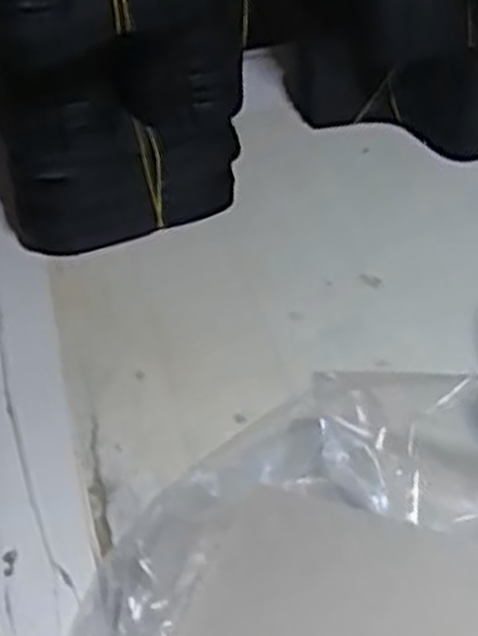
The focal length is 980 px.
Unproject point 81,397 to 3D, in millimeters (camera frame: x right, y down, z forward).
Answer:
(-65, 33, 405)

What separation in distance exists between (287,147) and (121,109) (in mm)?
125

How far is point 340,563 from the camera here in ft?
1.015

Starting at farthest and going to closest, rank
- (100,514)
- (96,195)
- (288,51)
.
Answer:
(288,51), (96,195), (100,514)

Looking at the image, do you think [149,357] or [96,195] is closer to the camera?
[149,357]

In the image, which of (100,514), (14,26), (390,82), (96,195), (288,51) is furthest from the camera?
(288,51)

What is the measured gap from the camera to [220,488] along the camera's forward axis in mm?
332

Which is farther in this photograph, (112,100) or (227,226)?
(227,226)

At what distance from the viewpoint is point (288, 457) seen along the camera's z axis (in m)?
0.353

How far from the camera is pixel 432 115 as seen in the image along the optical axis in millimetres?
524

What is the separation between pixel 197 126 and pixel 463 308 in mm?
149

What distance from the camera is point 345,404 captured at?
35.2 cm

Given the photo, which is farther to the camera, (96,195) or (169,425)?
(96,195)

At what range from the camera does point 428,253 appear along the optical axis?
0.463 metres

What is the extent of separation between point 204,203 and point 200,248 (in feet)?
0.075

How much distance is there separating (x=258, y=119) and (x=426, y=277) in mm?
168

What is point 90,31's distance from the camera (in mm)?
411

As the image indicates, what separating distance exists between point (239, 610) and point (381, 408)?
9.2 cm

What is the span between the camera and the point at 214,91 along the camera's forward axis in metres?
0.464

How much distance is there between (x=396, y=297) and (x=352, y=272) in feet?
0.075

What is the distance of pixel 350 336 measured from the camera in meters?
0.436

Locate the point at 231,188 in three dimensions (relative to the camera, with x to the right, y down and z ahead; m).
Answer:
(-0.004, -0.065, 0.497)

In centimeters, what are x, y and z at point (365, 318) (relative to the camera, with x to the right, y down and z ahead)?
(5.6, 0.0, 44.2)
